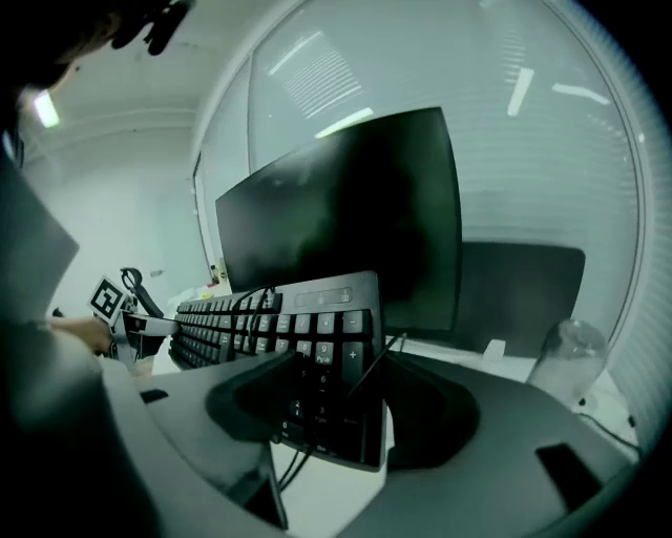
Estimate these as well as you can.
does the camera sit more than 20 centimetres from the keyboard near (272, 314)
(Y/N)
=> N
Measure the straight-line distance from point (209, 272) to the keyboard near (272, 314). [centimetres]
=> It's about 289.9 centimetres.
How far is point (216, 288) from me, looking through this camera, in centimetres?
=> About 117.9 centimetres.
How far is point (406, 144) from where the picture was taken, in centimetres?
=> 18.1 centimetres or so.
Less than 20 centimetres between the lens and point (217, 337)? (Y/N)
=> Y
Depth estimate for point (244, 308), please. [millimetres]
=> Depth: 122 millimetres.
